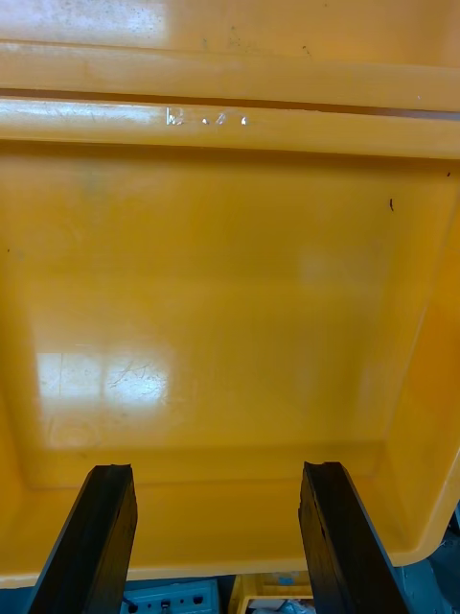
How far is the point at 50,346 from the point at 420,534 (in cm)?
30.0

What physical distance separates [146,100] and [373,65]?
8.7 centimetres

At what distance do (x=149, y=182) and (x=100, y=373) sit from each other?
139 millimetres

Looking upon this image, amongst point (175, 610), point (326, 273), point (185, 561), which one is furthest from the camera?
point (175, 610)

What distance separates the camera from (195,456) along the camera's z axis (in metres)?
0.308

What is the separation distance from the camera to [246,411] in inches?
11.51

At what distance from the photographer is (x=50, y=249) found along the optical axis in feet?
0.749

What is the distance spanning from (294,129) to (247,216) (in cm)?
8.1

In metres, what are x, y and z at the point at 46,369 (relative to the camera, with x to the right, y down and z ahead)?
(-0.123, 0.051, 0.264)

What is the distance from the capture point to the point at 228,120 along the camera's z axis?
0.484 ft

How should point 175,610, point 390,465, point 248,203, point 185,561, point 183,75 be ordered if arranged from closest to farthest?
point 183,75 → point 248,203 → point 185,561 → point 390,465 → point 175,610

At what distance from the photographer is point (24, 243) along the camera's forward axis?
0.226 metres

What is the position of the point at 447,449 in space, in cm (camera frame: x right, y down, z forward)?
(15.0, 10.0, 24.6)

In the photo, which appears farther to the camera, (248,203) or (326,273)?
(326,273)

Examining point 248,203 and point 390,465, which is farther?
point 390,465

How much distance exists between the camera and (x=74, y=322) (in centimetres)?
25.0

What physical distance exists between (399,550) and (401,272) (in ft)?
0.676

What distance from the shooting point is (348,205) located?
0.230 m

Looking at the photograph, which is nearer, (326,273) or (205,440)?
(326,273)

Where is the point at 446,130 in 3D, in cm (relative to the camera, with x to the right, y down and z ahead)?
(9.4, -6.9, 15.5)

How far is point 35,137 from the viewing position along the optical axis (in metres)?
0.147

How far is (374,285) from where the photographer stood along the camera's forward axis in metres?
0.255

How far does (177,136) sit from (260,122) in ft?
0.109
